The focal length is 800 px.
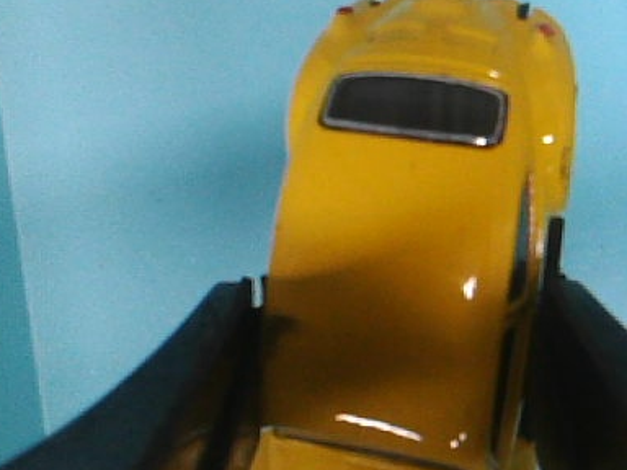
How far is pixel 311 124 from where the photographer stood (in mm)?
115

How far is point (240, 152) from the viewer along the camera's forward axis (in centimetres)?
26.1

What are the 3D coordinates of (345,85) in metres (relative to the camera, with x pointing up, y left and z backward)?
(0.022, -0.005, -0.115)

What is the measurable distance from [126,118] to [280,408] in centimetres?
17.2

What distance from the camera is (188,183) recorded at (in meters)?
0.263

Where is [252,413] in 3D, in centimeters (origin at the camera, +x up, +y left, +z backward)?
(-2.4, 0.8, -11.6)

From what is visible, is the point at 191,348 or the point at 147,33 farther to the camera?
the point at 147,33

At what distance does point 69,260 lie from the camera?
269mm

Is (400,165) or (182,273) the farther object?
(182,273)

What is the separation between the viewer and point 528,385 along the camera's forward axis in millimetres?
118

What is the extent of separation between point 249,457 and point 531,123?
6.1cm

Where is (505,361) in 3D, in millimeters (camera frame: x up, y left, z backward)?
(-17, -26, -110)

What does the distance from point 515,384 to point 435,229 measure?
0.086ft

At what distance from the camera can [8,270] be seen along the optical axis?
264 millimetres

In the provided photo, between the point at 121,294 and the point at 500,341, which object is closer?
the point at 500,341

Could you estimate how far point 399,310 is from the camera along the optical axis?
10.8cm

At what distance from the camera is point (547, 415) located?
10.9 cm

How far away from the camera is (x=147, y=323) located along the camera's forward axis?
10.46 inches

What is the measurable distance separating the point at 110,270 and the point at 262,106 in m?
0.071

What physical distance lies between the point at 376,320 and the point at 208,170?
16.3 cm

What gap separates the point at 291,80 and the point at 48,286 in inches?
3.99
